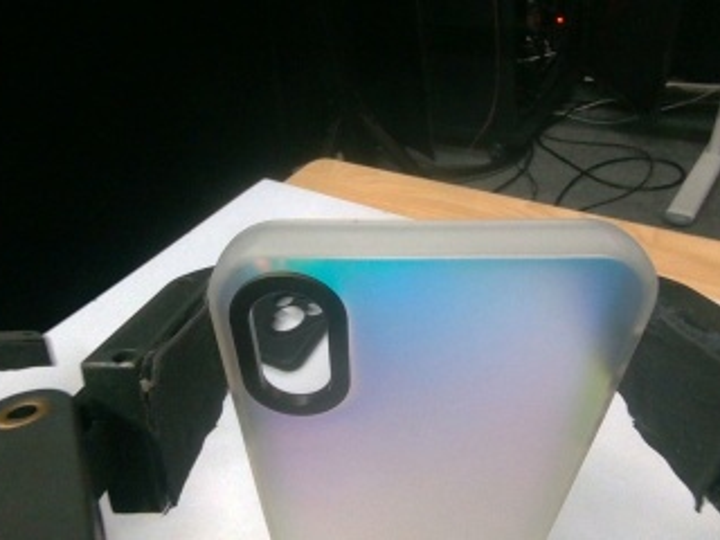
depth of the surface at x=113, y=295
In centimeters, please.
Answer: 50.5 cm.
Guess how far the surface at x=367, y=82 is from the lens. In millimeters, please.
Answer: 1507 mm.
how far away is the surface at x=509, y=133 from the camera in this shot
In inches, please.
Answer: 63.5 in.
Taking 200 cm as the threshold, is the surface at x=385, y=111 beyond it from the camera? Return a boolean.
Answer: False
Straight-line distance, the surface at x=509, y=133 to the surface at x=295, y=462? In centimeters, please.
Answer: 168.0 cm.
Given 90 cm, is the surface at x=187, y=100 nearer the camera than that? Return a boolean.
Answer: False
